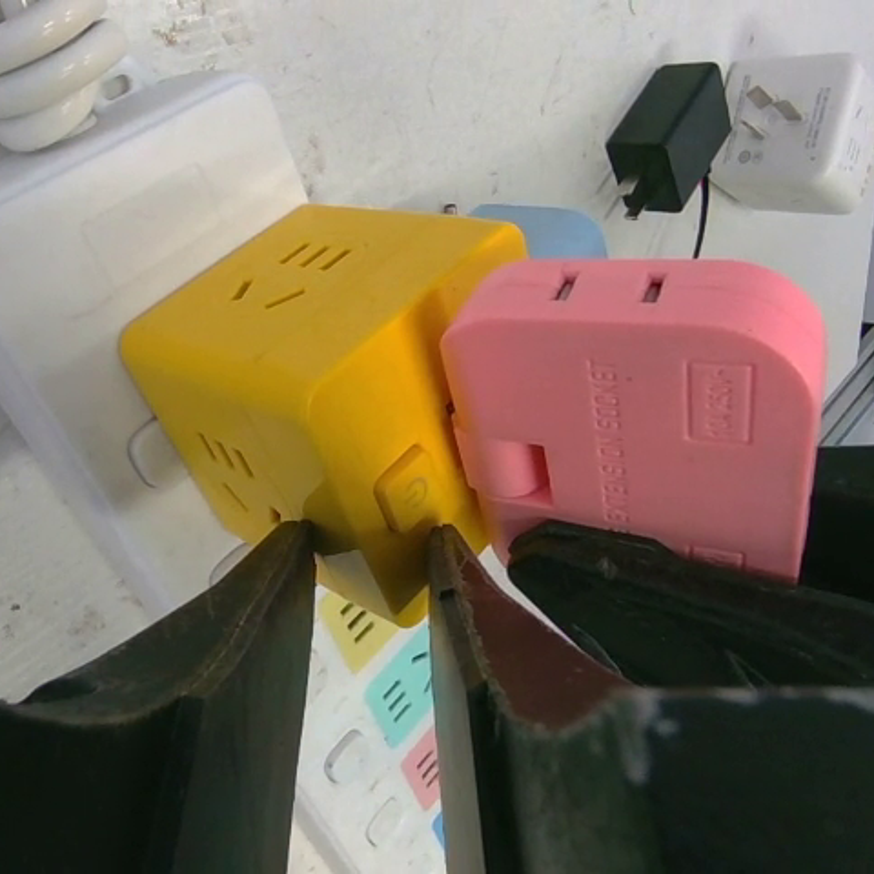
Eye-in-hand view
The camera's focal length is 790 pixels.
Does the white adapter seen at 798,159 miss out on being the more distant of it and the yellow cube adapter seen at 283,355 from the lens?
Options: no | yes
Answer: no
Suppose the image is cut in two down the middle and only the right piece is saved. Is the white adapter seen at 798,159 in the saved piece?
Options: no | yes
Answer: yes
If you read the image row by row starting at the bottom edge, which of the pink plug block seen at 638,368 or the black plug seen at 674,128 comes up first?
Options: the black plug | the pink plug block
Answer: the pink plug block
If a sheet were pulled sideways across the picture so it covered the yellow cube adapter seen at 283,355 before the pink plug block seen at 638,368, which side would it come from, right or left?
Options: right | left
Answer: left
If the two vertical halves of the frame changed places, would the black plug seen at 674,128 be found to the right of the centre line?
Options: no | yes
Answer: no
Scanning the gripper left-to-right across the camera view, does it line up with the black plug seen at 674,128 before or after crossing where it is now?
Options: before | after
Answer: after
